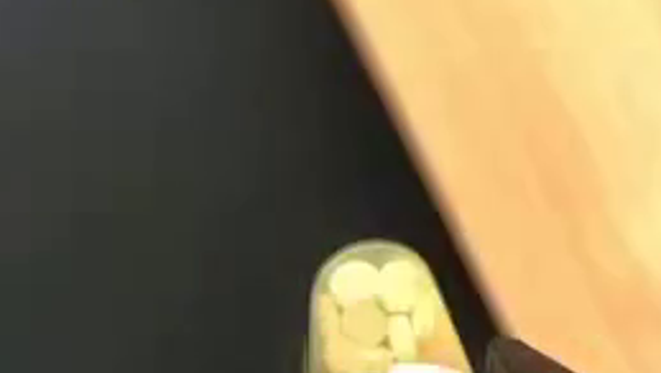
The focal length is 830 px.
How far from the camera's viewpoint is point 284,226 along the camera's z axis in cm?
22.6

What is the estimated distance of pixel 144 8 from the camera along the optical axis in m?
0.227

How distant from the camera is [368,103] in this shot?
227 millimetres

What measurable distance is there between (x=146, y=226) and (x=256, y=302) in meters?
0.037

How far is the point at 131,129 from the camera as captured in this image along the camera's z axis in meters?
0.228

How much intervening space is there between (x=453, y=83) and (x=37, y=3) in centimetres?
11.9

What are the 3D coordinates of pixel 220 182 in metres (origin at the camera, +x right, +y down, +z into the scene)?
(-0.030, -0.001, 0.227)

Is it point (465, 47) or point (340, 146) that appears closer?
point (465, 47)

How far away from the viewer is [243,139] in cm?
22.7

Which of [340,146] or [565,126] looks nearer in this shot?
[565,126]

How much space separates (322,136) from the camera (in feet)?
0.743

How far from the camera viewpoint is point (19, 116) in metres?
0.229

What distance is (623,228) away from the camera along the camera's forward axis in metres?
0.186

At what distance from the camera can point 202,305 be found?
0.745 ft

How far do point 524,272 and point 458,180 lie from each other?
2.5 centimetres

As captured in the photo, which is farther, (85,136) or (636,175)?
(85,136)

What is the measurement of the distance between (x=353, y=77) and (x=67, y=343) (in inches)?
4.25

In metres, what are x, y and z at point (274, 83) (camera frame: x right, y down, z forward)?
(-0.015, -0.028, 0.227)

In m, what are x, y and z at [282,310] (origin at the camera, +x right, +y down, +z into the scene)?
(-0.013, 0.034, 0.226)

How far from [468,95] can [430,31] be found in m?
0.017
